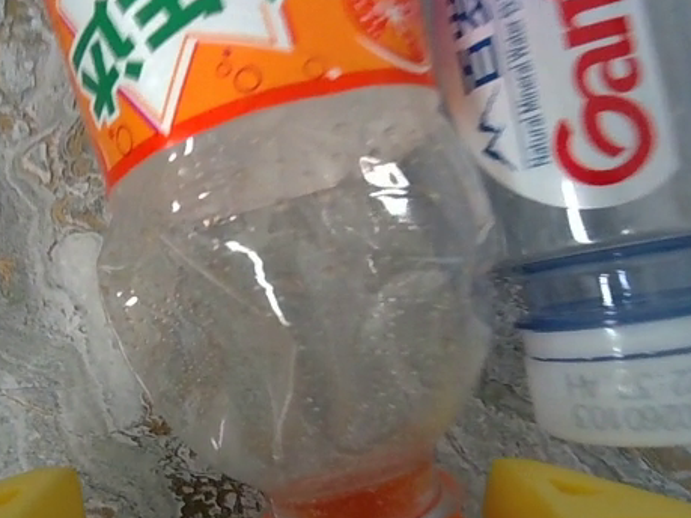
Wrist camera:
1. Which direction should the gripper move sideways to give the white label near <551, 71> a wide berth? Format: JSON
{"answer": "left"}
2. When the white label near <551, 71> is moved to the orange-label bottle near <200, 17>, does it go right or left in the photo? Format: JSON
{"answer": "left"}
